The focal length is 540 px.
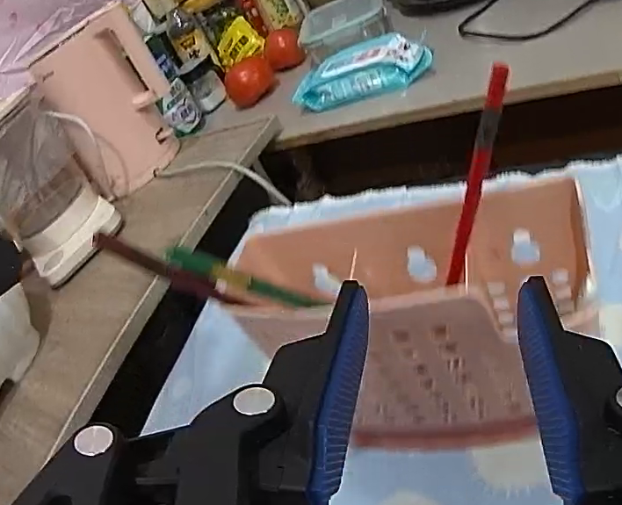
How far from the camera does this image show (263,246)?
321 mm

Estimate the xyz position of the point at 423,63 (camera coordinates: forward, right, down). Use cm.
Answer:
(66.7, 14.3, -24.5)

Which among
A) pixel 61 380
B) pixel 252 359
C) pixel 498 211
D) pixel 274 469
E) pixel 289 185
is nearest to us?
pixel 274 469

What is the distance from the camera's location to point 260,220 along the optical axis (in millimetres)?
628

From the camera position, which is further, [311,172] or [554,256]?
[311,172]

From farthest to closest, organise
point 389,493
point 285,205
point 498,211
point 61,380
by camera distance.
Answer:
point 285,205, point 61,380, point 389,493, point 498,211

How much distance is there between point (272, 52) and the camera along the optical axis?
3.026ft

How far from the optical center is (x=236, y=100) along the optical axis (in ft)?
2.90

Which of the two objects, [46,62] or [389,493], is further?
[46,62]

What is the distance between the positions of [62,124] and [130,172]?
124mm

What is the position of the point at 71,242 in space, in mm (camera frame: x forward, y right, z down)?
(676, -320, -1)

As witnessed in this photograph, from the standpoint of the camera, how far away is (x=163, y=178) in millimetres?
758

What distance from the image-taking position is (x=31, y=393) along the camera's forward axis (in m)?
0.51

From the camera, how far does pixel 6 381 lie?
55.4 cm

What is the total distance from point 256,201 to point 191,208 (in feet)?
0.33

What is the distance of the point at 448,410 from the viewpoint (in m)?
0.30

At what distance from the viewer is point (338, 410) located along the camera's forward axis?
90 mm

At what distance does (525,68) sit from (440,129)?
190mm

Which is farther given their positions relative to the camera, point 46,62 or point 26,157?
point 26,157

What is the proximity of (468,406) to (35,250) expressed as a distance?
2.032ft

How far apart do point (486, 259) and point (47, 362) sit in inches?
18.84

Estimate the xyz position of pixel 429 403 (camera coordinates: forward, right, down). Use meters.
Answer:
(0.296, 0.063, 0.087)

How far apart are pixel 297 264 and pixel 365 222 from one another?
5.6 centimetres
